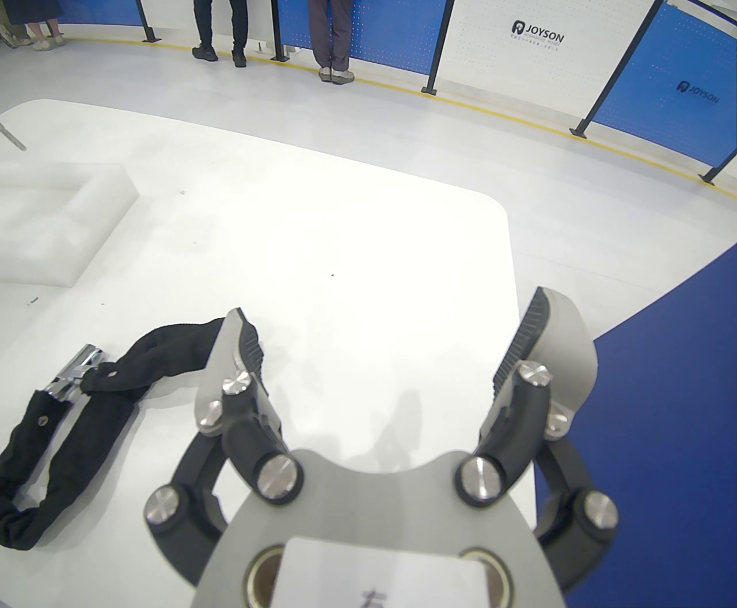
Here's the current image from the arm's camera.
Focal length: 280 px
Q: I'd like to know which is nearer the camera: the spot at pixel [316, 345] or the spot at pixel [525, 168].
A: the spot at pixel [316, 345]
Q: I'd like to know which is nearer the camera: the spot at pixel [544, 405] or the spot at pixel [568, 272].
A: the spot at pixel [544, 405]
Q: I'd like to know which is nearer the camera: the spot at pixel [206, 40] or the spot at pixel [150, 109].
A: the spot at pixel [150, 109]
Q: Check: the spot at pixel [158, 415] nearer than 0.4 ft to camera?
A: no
Q: Calculate the distance from the spot at pixel [150, 109] to the spot at pixel [568, 272].
A: 9 ft
Q: I'd like to know the distance between the spot at pixel [525, 168] and the spot at pixel [544, 405].
A: 8 ft
